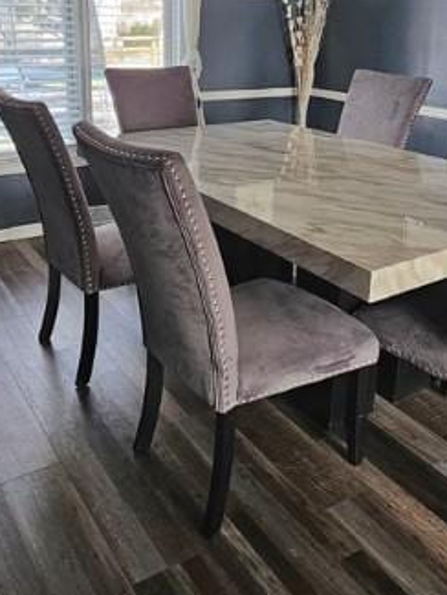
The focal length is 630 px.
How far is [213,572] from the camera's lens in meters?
1.62

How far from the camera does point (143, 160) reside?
1278 mm

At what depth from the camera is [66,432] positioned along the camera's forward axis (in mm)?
2092

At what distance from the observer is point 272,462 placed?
1978 mm

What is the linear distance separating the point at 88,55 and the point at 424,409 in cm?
261

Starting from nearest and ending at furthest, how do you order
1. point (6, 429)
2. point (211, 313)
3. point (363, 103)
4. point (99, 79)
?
point (211, 313), point (6, 429), point (363, 103), point (99, 79)

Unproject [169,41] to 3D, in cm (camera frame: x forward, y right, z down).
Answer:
(372, -34, -161)

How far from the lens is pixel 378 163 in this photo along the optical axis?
2295 millimetres

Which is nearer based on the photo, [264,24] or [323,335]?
[323,335]

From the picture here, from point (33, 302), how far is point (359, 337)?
5.63 ft

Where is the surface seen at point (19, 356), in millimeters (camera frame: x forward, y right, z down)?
(2499, -783, 204)

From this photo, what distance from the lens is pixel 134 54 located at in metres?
3.63

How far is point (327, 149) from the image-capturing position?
2520mm

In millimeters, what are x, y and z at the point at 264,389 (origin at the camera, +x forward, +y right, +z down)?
(1603, 104, 212)

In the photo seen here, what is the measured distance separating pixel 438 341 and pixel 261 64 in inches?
117

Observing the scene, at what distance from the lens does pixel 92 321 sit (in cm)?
227

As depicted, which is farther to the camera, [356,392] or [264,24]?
[264,24]

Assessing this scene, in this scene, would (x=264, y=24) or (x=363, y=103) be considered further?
(x=264, y=24)

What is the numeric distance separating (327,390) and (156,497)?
609 mm

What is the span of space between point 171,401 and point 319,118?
285 cm

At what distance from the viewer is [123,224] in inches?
61.8

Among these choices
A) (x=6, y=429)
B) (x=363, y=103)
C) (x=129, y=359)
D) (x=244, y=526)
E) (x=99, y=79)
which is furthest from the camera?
(x=99, y=79)

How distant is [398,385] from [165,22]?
2626mm
